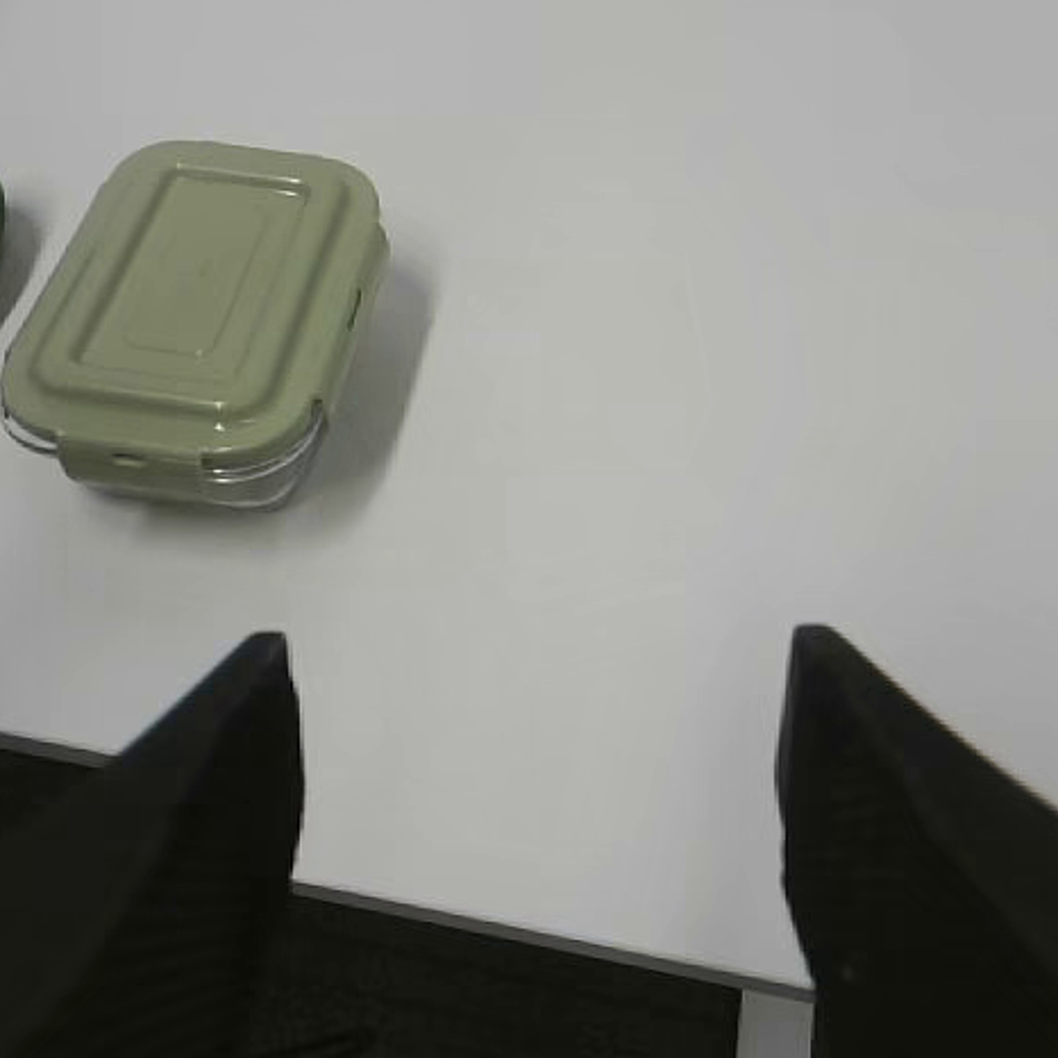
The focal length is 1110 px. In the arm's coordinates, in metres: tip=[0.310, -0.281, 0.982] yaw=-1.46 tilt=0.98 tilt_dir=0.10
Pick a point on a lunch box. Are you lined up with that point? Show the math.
Lunch box: pixel (196, 314)
Spot straight below the gripper: (503, 988)
Error right in the picture ≈ -0.104 m
Error up in the picture ≈ 0.200 m
Picture right, in the arm's axes = (cos(yaw), sin(yaw)) = (cos(-1.46), sin(-1.46)) = (0.111, -0.994)
Picture up, in the arm's axes = (-sin(yaw), cos(yaw)) = (0.994, 0.111)
Move = error right × picture right + error up × picture up = -0.104 × (0.111, -0.994) + 0.200 × (0.994, 0.111) = (0.187, 0.126) m
Goal = tip + move = (0.310, -0.281) + (0.187, 0.126) = (0.497, -0.155) m
Distance to move = √(0.187² + 0.126²) = 0.225 m
Lined up (within 0.02 m)? 0.225 ≥ 0.02, so no
